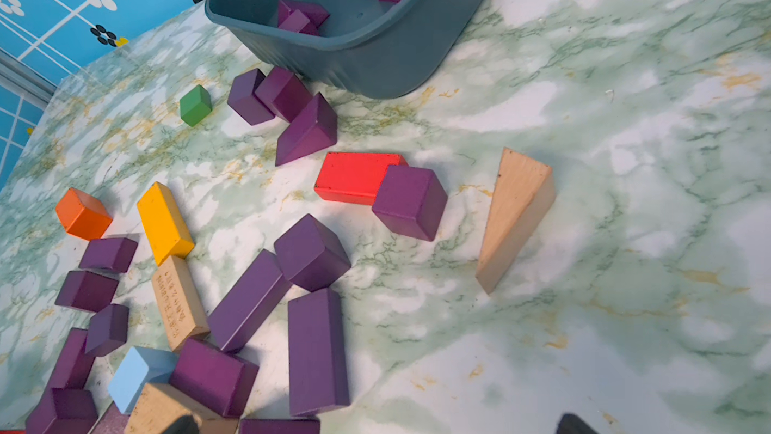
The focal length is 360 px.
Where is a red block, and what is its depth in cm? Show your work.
Position in the image: (352, 174)
Opposite edges: (359, 204), (362, 153)
Span in pixels = sqrt((362 - 359)**2 + (204 - 153)**2) = 51 px
Real span ~ 3.3 cm
Depth = focal length * real span / span in pixels = 360 * 3.3 / 51 = 23.3 cm
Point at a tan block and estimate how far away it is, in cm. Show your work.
Position in the image: (181, 310)
Opposite edges: (158, 308), (198, 296)
Span in pixels = sqrt((198 - 158)**2 + (308 - 296)**2) = 42 px
Real span ~ 3.1 cm
Depth = focal length * real span / span in pixels = 360 * 3.1 / 42 = 26.6 cm
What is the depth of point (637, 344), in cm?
15.2
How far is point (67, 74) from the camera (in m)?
0.66
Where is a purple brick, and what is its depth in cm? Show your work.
Position in the image: (319, 392)
Opposite edges: (288, 354), (344, 349)
Span in pixels = sqrt((344 - 288)**2 + (354 - 349)**2) = 56 px
Real span ~ 3.2 cm
Depth = focal length * real span / span in pixels = 360 * 3.2 / 56 = 20.6 cm
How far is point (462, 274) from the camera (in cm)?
19.5
